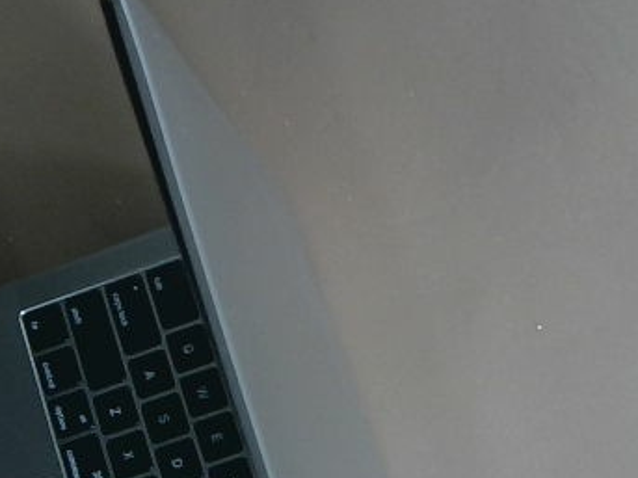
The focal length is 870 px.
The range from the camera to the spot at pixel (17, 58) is 394 mm.
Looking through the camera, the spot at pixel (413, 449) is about 352 mm away.
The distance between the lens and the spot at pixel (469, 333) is 359 mm.
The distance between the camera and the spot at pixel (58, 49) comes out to 393 mm.
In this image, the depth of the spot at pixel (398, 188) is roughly 372 mm.
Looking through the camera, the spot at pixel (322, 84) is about 382 mm away.
